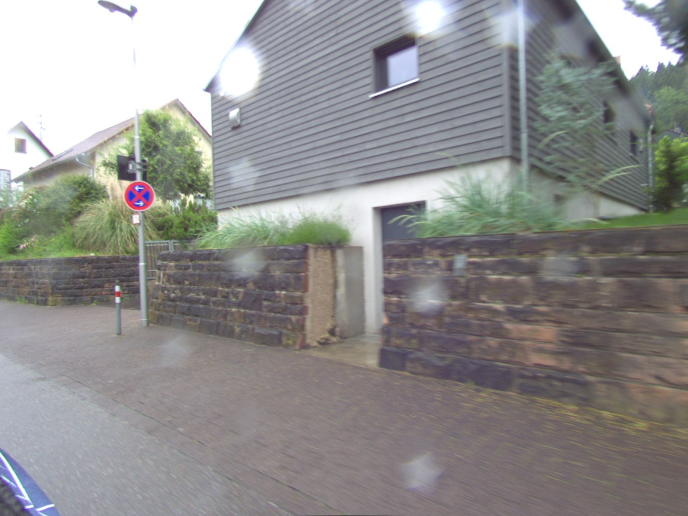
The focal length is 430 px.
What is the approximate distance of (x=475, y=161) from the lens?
562cm

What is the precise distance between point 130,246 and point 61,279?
83.6 inches

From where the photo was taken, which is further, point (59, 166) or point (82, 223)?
point (59, 166)

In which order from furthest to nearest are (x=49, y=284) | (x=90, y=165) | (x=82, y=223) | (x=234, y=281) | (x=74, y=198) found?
1. (x=90, y=165)
2. (x=74, y=198)
3. (x=82, y=223)
4. (x=49, y=284)
5. (x=234, y=281)

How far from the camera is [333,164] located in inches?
286

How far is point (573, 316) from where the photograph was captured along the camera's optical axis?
3560 millimetres

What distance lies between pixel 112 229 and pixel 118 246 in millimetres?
658

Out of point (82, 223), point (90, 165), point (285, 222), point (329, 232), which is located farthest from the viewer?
point (90, 165)

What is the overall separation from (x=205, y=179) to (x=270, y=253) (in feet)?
43.4

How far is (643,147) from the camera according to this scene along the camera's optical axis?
41.3ft

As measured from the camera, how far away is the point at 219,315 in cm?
720

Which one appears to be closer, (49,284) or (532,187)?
(532,187)

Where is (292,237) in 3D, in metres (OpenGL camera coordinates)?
(-0.80, 0.32, -6.75)

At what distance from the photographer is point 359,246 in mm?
6881

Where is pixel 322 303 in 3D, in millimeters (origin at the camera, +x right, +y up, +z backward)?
(-307, -637, -6119)

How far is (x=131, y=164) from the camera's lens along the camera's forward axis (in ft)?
56.5

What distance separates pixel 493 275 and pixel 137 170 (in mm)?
16663

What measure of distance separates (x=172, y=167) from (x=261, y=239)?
1384cm

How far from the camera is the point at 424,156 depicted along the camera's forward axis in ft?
19.8

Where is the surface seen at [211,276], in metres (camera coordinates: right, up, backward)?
(-2.29, -0.31, -7.49)

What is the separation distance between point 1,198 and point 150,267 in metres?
24.0

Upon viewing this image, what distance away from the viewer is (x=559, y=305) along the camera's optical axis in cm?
369

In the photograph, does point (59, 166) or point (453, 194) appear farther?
point (59, 166)
